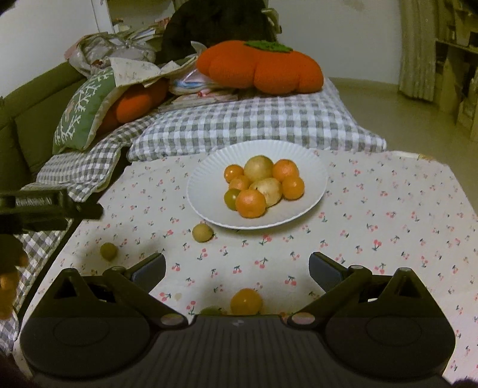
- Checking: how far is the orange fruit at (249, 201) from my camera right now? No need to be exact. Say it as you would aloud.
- Two hundred seventy-four millimetres.
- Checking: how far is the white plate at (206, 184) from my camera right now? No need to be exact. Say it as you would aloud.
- Three hundred fifty-seven millimetres.
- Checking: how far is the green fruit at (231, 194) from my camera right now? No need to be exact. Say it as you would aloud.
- Three hundred ten millimetres.
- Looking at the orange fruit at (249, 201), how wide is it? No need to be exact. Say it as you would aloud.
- Thirty-eight millimetres.
